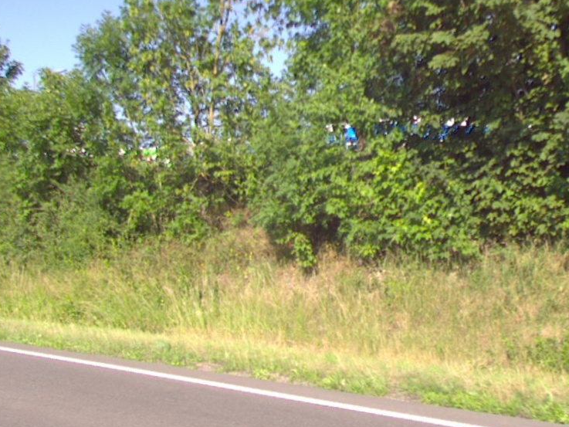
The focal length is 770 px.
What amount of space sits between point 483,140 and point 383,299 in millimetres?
3202

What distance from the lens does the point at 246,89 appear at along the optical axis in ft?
51.4

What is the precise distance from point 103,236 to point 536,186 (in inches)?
400

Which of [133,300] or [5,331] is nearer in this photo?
[5,331]

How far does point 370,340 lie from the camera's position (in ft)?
34.0

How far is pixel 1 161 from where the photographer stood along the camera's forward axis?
78.4ft

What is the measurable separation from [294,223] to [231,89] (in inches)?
176

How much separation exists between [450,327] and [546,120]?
3196 mm

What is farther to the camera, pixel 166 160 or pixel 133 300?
pixel 166 160

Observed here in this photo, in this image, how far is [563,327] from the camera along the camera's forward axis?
911 centimetres

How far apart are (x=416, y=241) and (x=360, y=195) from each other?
131 centimetres

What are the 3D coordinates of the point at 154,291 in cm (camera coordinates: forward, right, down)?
(1407, -236, 139)

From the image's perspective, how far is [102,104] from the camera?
1634cm

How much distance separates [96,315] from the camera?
45.3 ft

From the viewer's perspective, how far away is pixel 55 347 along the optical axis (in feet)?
36.3

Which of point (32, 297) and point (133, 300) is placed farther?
point (32, 297)

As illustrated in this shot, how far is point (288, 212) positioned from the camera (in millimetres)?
13438

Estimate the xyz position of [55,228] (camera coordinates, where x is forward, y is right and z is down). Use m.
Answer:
(18.93, -5.61, 0.36)

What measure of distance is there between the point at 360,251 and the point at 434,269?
1269mm

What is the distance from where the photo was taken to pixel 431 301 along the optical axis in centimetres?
1089

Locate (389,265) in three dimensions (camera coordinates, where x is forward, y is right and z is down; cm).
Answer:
(1257, 172, 82)

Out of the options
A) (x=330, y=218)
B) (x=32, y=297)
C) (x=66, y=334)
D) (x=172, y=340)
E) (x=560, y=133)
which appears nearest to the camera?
(x=560, y=133)

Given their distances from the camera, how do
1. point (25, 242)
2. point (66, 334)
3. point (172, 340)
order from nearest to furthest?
point (172, 340)
point (66, 334)
point (25, 242)
